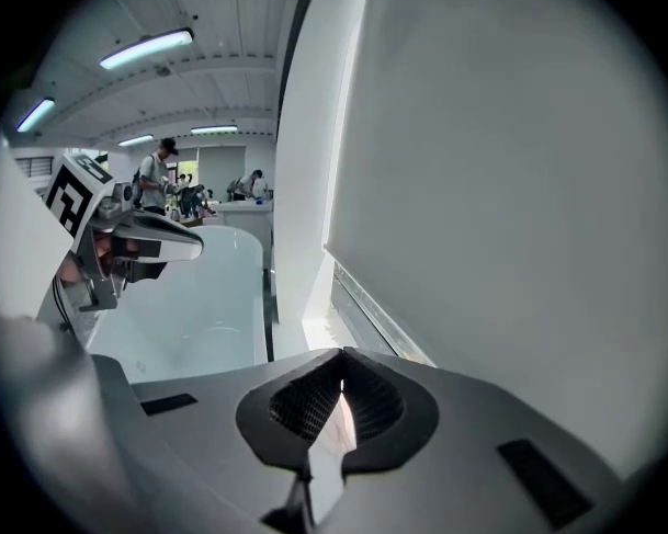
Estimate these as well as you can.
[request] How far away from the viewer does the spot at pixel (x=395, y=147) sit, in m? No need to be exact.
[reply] about 0.22m
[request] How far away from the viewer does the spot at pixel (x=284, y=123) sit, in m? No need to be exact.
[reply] about 0.38m
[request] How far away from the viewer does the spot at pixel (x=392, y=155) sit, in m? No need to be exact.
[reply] about 0.23m
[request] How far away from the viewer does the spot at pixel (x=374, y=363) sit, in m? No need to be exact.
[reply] about 0.08m
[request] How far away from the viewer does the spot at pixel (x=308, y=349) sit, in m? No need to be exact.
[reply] about 0.54m
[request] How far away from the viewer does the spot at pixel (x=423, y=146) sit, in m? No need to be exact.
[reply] about 0.17m
